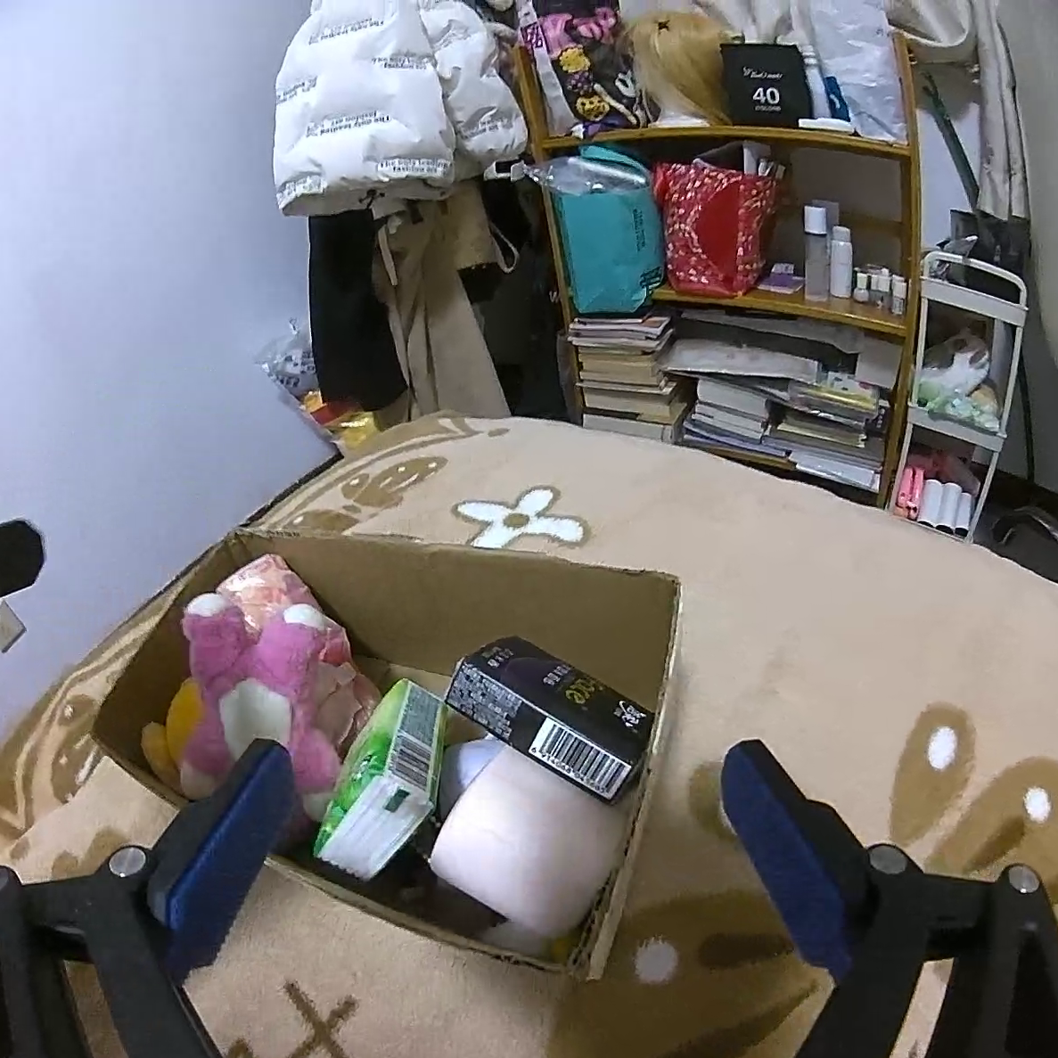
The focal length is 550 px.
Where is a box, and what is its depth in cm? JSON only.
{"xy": [414, 580], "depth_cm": 26.0}
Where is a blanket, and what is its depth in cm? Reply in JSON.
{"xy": [866, 624], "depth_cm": 30.3}
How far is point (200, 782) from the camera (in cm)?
21.0
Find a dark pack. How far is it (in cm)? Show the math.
Position in the image: (555, 713)
Endpoints: (462, 658), (641, 766)
Apparent size = √((641 − 462)² + (766 − 658)²) = 209 px
Actual size ≈ 6.6 cm
Depth = focal length × actual size / apparent size = 550 × 6.6 / 209 = 17.4 cm
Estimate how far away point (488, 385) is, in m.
1.138
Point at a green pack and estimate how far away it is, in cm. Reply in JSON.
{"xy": [390, 775], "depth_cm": 17.9}
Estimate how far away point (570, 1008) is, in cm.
19.0
